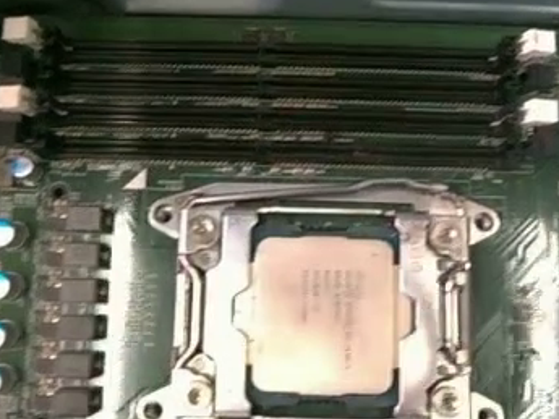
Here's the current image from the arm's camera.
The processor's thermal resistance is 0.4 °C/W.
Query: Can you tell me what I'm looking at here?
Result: This is a close view of a green computer circuit board. A silver processor sits in a metal frame near the bottom, with long dark memory slots running across the top. A column of dark blocky components and some round, shiny-topped parts line the left side.
Query: Could you estimate how far point (138, 340) is from the camera, in centimeters?
Result: Around 19 centimetres.
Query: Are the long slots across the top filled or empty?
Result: They look empty.
Query: Camera-to-metal-framed socket at (324, 201) range, in centimeters?
Result: Around 19 centimetres.
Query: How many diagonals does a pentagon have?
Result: A pentagon has five diagonals.
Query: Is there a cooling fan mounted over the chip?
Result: No, there isn't.
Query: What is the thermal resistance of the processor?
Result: The processor's thermal resistance is 0.4 °C/W.
